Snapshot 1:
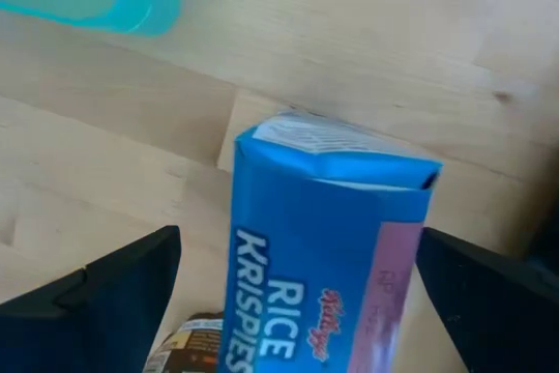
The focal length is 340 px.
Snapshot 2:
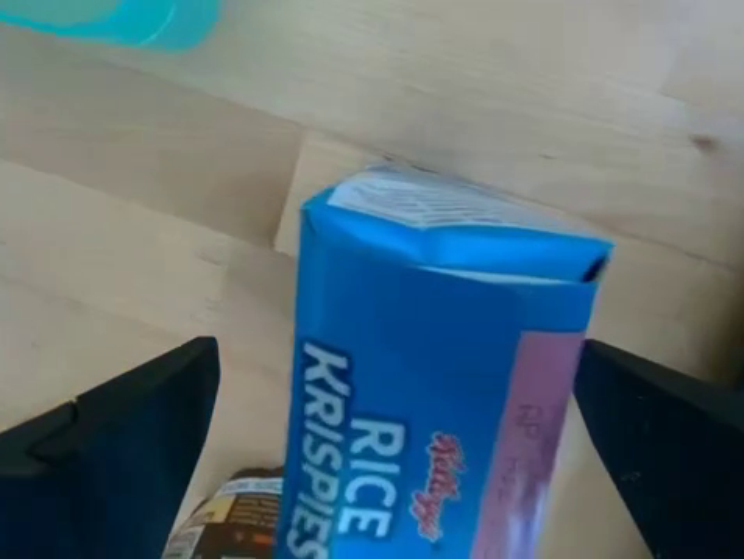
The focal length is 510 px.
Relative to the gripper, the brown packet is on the left.
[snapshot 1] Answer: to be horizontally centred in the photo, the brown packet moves right.
